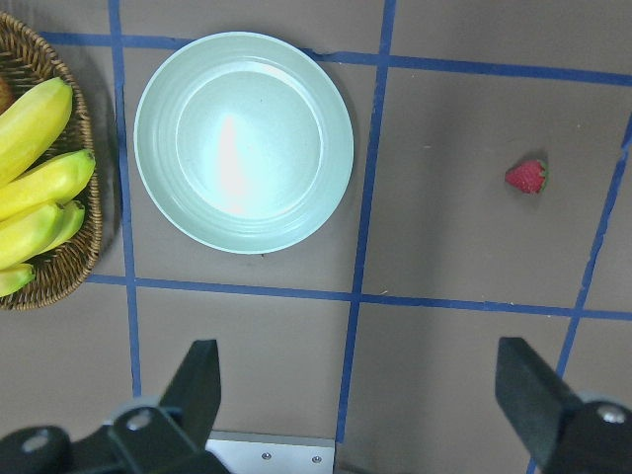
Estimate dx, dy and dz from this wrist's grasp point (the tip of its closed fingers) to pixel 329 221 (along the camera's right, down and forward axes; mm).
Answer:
(-6, -53, 301)

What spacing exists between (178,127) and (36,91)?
11.3 centimetres

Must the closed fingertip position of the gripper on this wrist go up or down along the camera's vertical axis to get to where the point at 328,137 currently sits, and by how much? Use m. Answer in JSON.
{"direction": "up", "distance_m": 0.128}

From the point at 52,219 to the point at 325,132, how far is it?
0.799ft

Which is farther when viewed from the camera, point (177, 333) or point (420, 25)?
point (177, 333)

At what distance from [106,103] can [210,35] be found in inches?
4.59

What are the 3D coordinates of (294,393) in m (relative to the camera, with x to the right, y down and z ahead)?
(-0.033, 0.181, 0.529)

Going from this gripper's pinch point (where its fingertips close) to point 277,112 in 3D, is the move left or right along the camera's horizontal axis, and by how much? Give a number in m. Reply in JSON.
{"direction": "left", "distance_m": 0.053}

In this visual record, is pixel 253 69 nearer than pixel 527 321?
Yes

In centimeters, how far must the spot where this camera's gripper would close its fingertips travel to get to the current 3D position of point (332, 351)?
36.2

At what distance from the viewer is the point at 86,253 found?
1.443 ft

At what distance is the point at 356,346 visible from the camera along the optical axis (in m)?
0.508

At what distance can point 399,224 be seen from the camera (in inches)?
18.15

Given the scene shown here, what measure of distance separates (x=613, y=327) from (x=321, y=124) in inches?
15.06

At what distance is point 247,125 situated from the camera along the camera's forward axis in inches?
16.74

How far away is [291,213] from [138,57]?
195 millimetres

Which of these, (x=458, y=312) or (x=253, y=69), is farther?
(x=458, y=312)

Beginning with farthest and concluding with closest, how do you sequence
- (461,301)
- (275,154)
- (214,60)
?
1. (461,301)
2. (275,154)
3. (214,60)

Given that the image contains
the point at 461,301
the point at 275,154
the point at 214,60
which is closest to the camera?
the point at 214,60

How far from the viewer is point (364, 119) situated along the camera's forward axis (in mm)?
427

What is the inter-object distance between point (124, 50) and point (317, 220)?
0.751ft

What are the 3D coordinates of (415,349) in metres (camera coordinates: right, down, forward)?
(0.101, 0.125, 0.509)

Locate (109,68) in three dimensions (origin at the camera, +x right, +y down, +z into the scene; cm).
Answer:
(-19.3, -15.0, 41.5)

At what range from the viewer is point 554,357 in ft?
1.678

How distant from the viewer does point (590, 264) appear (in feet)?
1.556

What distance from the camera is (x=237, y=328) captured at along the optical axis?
0.501 metres

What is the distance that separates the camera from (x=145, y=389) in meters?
0.529
